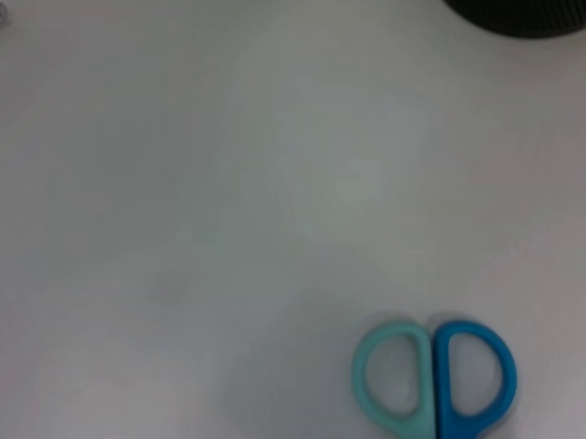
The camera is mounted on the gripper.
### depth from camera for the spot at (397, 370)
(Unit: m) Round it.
0.19 m

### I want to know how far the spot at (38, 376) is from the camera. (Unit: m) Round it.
0.19 m

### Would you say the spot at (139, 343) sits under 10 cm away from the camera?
No

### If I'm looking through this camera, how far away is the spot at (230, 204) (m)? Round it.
0.20 m

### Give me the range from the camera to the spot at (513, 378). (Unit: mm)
186 mm

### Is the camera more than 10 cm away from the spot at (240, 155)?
Yes

